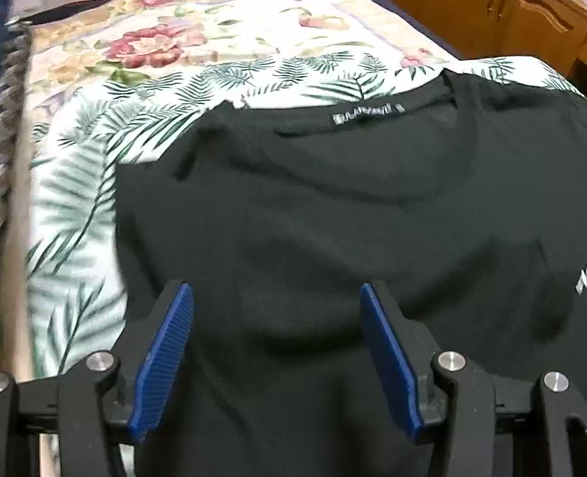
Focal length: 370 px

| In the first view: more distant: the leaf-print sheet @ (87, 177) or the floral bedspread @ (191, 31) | The floral bedspread. |
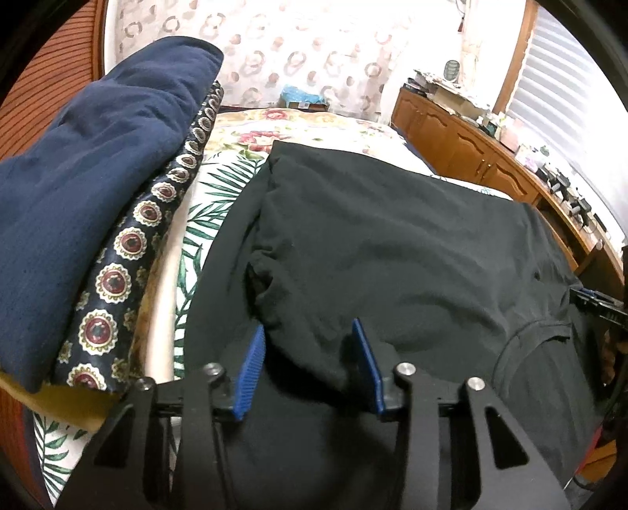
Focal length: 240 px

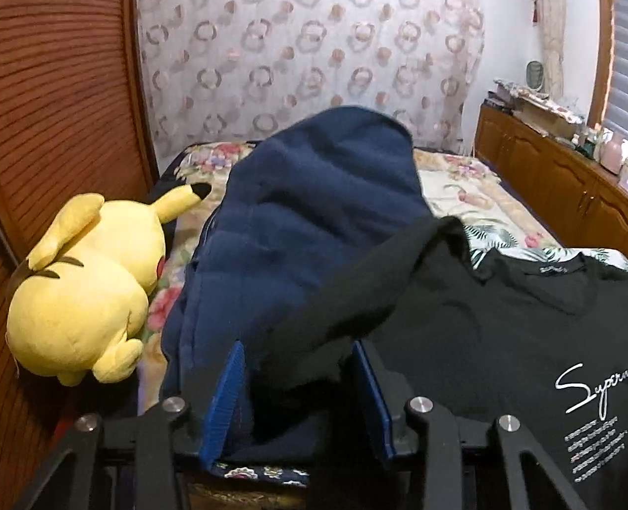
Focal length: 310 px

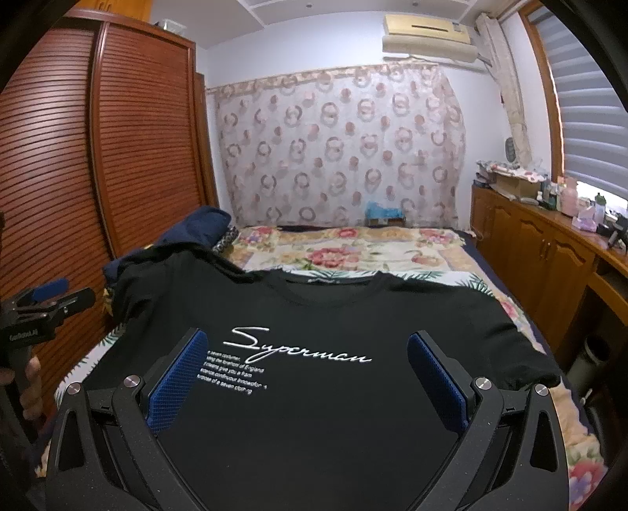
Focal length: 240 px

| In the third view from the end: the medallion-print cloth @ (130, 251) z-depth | 78 millimeters. |
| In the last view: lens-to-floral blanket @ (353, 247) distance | 1275 millimeters. |
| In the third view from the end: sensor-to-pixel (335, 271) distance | 141 millimeters. |
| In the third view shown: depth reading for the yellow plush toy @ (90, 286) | 335 millimeters. |
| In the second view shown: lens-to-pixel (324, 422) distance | 92 millimeters. |
